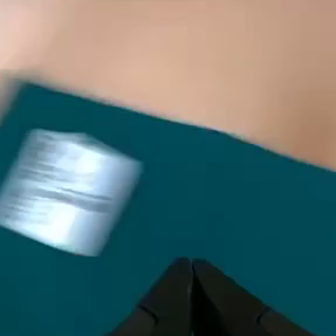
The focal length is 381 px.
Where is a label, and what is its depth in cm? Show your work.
Position in the image: (62, 192)
Edge pixels: (12, 164), (118, 219)
Apparent size = sqrt((118 - 12)^2 + (219 - 164)^2) = 119 px
Physical size: about 5.8 cm
Distance from the camera = focal length * physical size / apparent size = 381 * 5.8 / 119 = 18.6 cm
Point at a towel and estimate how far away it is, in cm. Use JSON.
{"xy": [302, 252], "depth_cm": 17.8}
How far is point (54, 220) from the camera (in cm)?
17.4
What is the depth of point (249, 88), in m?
0.207
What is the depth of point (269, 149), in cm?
19.6
